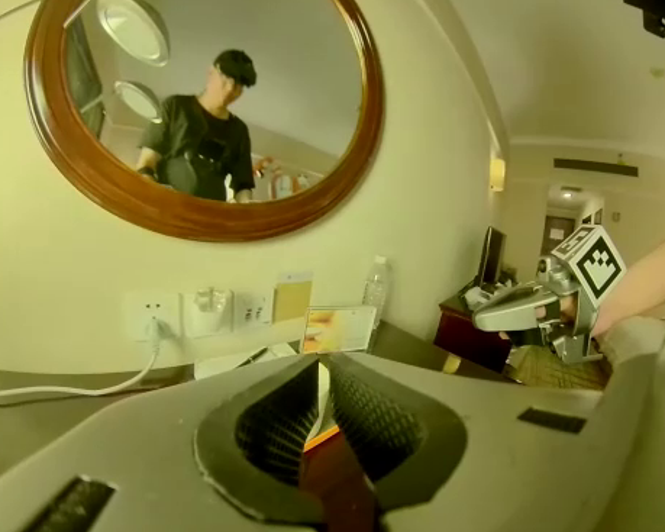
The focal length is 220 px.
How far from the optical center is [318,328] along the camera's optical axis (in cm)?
47.5

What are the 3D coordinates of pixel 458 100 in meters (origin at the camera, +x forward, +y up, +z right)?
(0.999, 0.972, 0.780)

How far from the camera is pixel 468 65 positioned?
110.2 cm

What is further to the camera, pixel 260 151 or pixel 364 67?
pixel 364 67

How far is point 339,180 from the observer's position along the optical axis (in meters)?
0.488

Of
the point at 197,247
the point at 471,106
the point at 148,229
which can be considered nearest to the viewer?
the point at 148,229

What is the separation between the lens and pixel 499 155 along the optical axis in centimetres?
201.6

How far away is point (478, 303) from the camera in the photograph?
107.7 centimetres

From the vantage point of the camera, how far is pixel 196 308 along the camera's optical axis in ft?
1.013

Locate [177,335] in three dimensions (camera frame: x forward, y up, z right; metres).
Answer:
(0.338, -0.132, -0.277)

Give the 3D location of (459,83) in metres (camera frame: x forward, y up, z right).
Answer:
(0.995, 1.127, 0.831)

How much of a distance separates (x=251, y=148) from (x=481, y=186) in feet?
6.363

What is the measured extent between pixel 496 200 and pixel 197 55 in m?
3.032

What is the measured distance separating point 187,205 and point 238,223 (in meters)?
0.090

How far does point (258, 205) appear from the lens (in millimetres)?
375

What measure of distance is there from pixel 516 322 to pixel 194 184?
0.484m

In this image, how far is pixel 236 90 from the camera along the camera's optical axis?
296mm

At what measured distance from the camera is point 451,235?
1.176 m

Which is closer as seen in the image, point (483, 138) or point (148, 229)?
point (148, 229)

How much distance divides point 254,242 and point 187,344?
0.234 m

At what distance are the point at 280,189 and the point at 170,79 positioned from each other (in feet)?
0.918

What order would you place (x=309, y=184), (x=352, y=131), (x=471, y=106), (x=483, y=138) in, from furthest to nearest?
(x=483, y=138)
(x=471, y=106)
(x=352, y=131)
(x=309, y=184)
